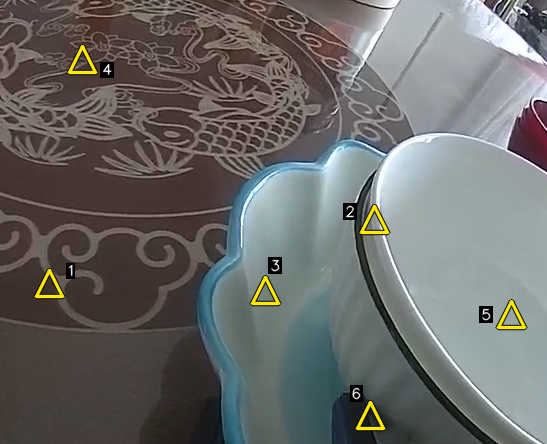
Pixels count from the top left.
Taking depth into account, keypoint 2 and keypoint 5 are 6.3 cm apart.
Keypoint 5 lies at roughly 14.1 cm from the camera.
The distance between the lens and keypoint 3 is 13.4 cm.
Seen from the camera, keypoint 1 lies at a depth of 15.8 cm.
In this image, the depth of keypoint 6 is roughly 10.8 cm.
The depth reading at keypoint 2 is 11.5 cm.
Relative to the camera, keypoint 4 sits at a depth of 24.6 cm.
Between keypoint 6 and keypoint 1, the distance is 11.2 cm.
